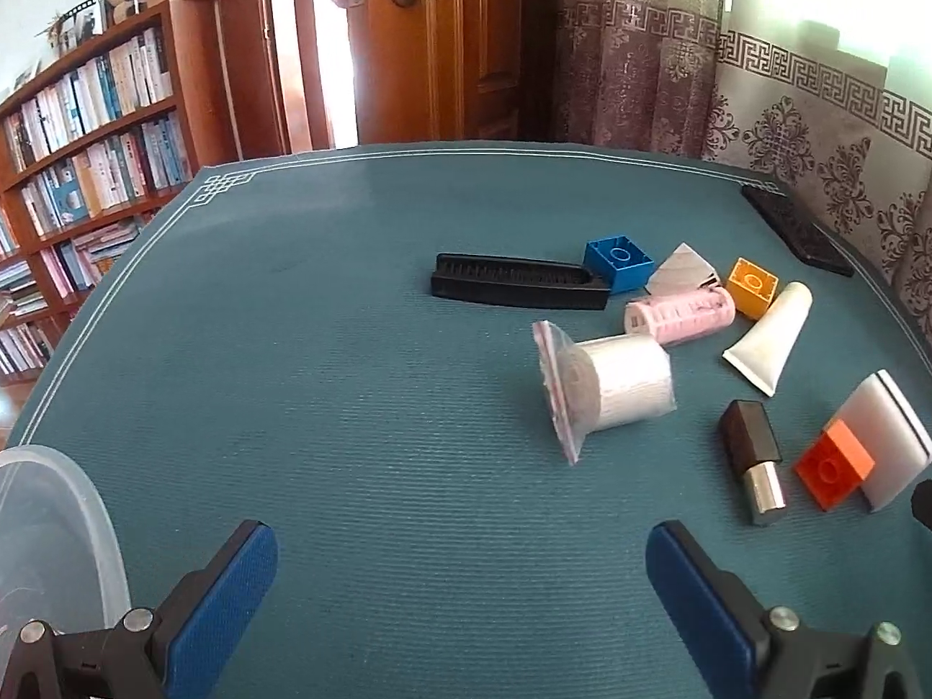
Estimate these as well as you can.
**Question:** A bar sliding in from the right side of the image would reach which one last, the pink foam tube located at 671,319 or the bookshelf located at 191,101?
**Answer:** the bookshelf

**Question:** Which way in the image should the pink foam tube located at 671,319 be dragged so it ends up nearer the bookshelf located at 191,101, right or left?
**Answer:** left

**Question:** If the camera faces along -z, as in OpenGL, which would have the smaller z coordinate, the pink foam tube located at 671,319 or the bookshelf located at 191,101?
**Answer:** the bookshelf

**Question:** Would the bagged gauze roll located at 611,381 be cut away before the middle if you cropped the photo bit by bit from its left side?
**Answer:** no

